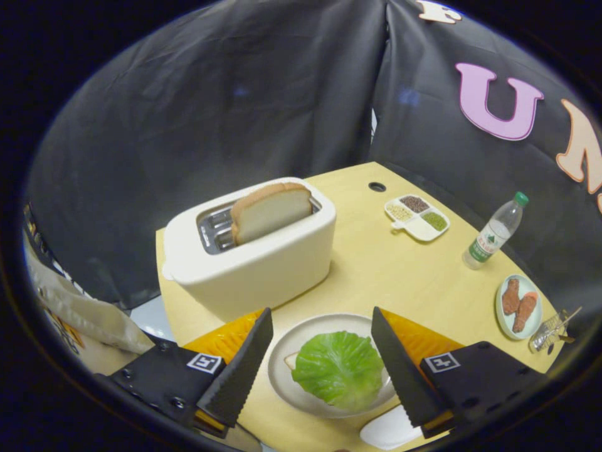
measured distance the plate at pixel <281, 371> to the bread at pixel <271, 211> (mm): 245
distance between the tabletop at pixel <374, 269> and the bottle at pixel <496, 231> (mm): 270
the tabletop at pixel <374, 269> range from camera (mm): 367
